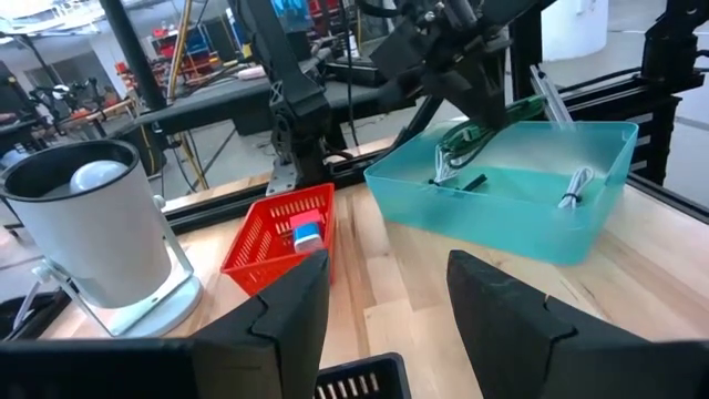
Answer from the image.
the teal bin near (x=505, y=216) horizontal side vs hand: right
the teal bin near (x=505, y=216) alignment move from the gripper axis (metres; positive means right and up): (0.123, -0.067)
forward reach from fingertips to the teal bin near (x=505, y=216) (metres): 0.204
